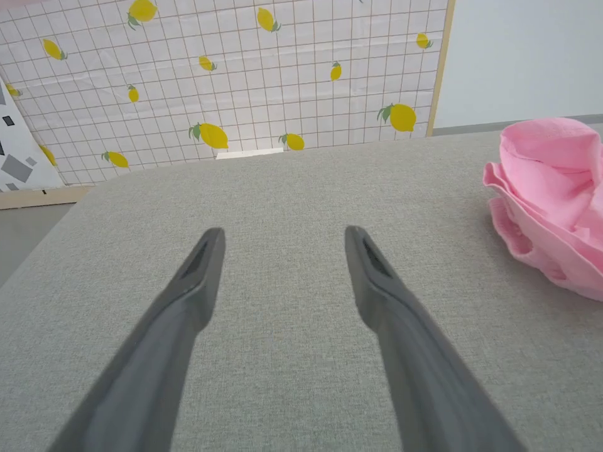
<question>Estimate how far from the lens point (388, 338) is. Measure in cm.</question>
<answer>around 7.8cm</answer>
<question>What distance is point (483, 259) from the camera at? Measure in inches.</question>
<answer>around 10.6in</answer>
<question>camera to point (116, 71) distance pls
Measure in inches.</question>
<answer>around 31.3in</answer>
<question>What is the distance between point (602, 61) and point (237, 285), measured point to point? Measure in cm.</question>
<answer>around 148.3cm</answer>
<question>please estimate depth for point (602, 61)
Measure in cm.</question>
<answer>around 106.7cm</answer>
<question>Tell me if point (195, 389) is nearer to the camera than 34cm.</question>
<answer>yes</answer>
